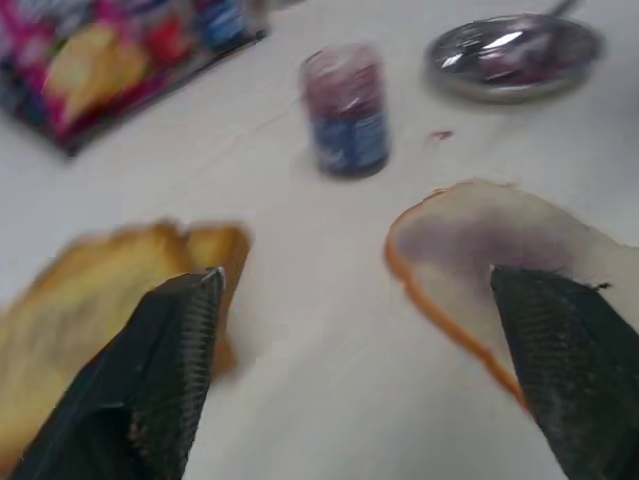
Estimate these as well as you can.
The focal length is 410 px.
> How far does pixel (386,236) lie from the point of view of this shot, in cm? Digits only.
26.0
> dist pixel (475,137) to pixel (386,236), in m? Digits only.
0.119
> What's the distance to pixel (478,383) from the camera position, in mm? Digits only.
188
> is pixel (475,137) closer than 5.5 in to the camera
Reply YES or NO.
NO.
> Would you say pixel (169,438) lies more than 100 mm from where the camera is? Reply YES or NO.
NO.
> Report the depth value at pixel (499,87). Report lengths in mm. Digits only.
315
